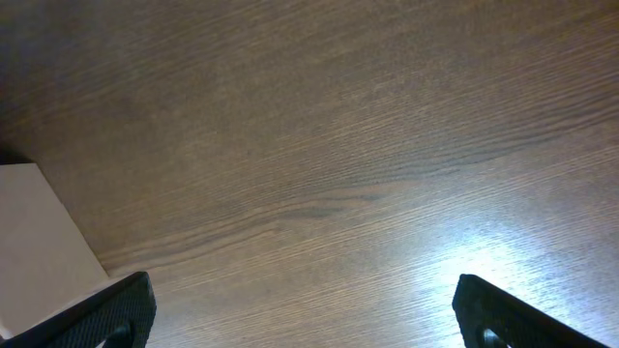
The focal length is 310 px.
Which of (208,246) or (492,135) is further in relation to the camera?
(208,246)

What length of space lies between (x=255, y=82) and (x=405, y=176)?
0.529 ft

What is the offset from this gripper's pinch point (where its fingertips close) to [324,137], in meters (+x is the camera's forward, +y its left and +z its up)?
(0.192, -0.016, 0.067)

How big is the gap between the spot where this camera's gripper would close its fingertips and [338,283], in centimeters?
22.0

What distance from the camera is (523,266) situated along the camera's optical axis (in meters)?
0.290

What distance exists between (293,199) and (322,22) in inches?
6.35

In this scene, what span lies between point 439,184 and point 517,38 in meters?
0.142

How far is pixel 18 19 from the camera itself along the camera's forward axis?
0.956ft

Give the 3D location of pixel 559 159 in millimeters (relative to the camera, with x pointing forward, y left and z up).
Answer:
(278, -226, 13)

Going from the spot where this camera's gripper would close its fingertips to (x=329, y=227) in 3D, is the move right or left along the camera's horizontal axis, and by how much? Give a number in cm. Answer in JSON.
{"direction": "right", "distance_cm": 2.1}

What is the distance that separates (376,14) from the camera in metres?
0.274

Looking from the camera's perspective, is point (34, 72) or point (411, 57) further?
point (34, 72)

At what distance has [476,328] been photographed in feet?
0.275

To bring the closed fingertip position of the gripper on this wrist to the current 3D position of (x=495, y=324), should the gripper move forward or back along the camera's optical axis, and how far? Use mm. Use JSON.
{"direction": "back", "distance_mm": 19}

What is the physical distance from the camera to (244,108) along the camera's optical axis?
0.288 metres

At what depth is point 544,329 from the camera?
0.204 feet

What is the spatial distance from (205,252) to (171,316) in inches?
3.06

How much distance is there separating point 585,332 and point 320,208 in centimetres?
27.5

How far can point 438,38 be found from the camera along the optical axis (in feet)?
0.895

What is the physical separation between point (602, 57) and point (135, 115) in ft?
1.371

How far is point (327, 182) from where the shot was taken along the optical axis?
0.955 feet

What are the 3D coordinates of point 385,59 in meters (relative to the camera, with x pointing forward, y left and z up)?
(0.277, -0.070, 0.101)

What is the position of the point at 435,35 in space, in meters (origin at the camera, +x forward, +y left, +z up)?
(0.273, -0.113, 0.121)

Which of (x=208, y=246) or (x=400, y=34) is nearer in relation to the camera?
(x=400, y=34)

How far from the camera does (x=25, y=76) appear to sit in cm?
29.7
